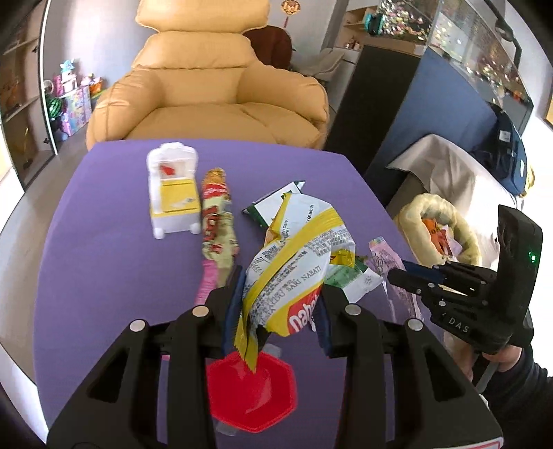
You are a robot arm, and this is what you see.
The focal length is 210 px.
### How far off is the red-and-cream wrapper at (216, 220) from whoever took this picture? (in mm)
202 mm

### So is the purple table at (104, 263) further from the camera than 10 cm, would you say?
Yes

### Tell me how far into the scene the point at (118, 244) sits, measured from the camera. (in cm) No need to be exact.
19 cm

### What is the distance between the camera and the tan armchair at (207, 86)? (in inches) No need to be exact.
28 in

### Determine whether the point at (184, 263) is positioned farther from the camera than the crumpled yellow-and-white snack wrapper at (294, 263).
Yes

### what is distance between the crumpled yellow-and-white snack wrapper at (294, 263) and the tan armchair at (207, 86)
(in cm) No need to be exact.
88 cm

